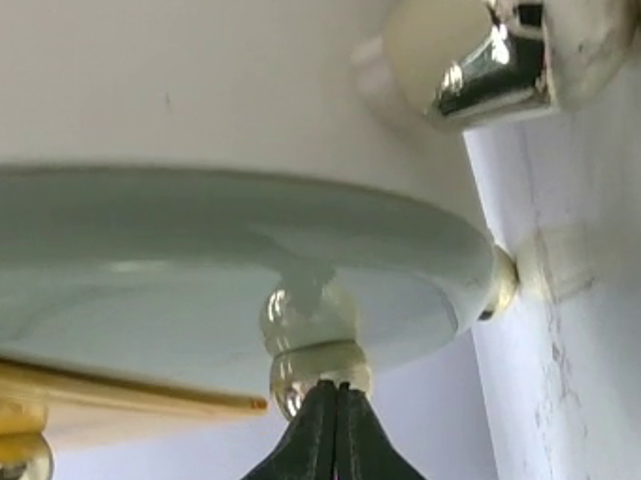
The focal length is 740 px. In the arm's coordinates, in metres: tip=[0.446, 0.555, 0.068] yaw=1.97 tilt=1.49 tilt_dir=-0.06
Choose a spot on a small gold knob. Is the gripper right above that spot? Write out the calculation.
Small gold knob: at (310, 377)
Where the gripper would land: (337, 400)
Gap right in the image ≈ -0.009 m
Gap up in the image ≈ 0.005 m
Image right, in the arm's axes = (cos(yaw), sin(yaw)) = (cos(1.97), sin(1.97)) = (-0.389, 0.921)
Image up, in the arm's axes = (-sin(yaw), cos(yaw)) = (-0.921, -0.389)
Move = gap right · image right + gap up · image up = -0.009 · (-0.389, 0.921) + 0.005 · (-0.921, -0.389) = (-0.001, -0.010) m
New position = tip + move = (0.446, 0.555) + (-0.001, -0.010) = (0.445, 0.545) m
Distance to move = √((-0.001)² + (-0.010)²) = 0.010 m
Lined up (within 0.02 m)? 0.010 < 0.02, so yes
